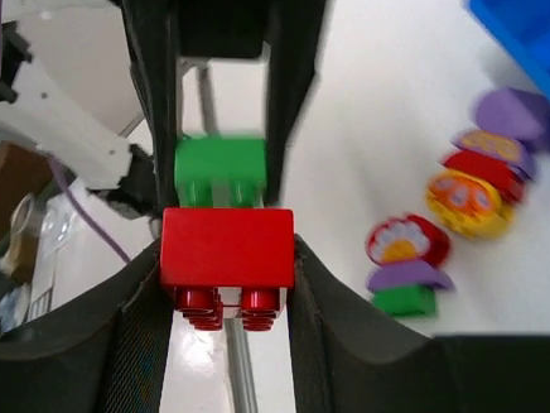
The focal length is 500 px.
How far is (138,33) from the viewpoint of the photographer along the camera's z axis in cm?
16.0

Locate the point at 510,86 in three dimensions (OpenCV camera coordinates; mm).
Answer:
(204, -104, 432)

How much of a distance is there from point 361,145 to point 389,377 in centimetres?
49.9

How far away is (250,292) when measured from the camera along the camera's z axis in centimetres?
11.9

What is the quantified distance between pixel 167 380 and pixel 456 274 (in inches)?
15.34

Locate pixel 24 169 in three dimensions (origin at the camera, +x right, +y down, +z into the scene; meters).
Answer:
(-1.857, -0.271, 3.566)

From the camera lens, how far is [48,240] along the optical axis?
3.568ft

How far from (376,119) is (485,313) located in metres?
0.23

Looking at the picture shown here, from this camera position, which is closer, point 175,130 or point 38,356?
point 38,356

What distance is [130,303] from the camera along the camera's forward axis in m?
0.09

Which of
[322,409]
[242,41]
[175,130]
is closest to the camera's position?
[322,409]

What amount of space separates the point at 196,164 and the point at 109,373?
101 mm

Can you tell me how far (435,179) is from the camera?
0.41 meters

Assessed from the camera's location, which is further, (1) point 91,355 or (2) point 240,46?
(2) point 240,46

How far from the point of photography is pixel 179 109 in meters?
0.18

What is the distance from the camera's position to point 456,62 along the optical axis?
0.48 meters

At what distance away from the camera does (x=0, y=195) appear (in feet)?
12.03

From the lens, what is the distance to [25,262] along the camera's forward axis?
239.3cm

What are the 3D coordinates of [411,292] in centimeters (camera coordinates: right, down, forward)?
(10.7, 6.7, 39.5)

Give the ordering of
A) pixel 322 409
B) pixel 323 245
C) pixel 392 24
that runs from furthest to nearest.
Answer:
pixel 392 24, pixel 323 245, pixel 322 409

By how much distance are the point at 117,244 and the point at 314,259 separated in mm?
779

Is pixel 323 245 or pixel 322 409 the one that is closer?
pixel 322 409

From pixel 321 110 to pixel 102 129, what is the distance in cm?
26.1
